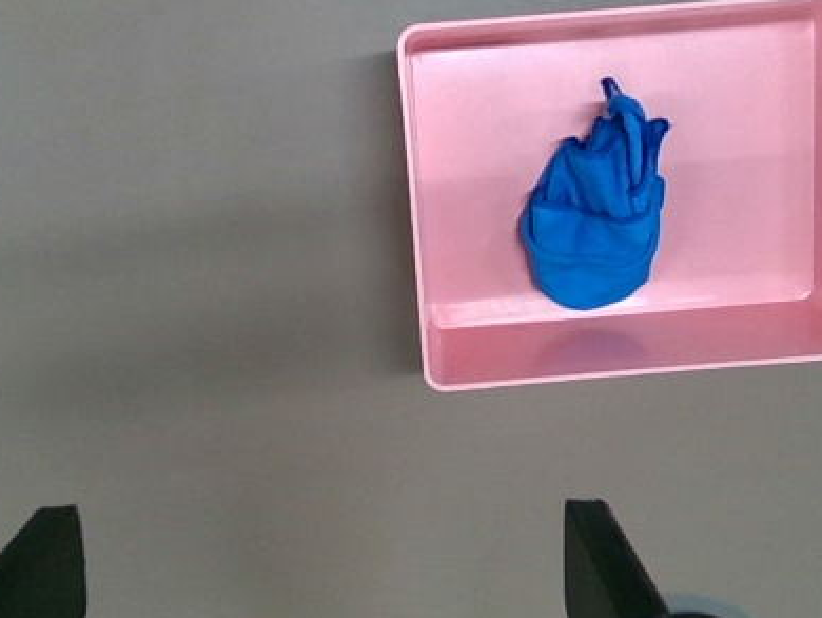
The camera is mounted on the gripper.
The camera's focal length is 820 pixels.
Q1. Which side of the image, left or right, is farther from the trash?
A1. Left.

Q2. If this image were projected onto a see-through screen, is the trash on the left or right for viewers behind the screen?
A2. Left.

